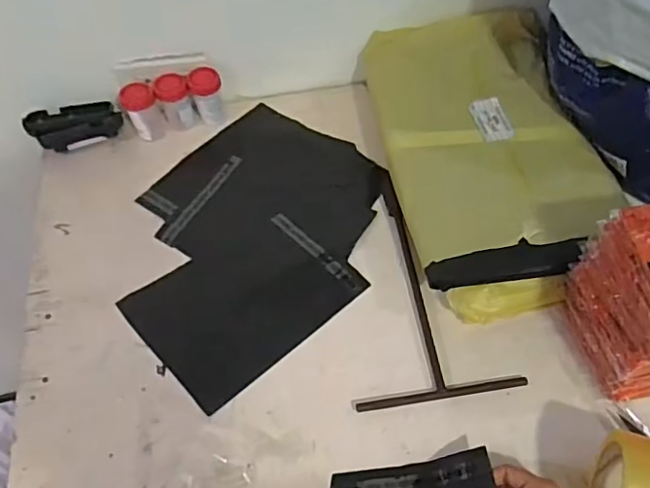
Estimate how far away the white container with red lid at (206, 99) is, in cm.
76.3
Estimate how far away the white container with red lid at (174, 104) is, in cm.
76.0
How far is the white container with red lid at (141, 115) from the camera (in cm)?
74.2
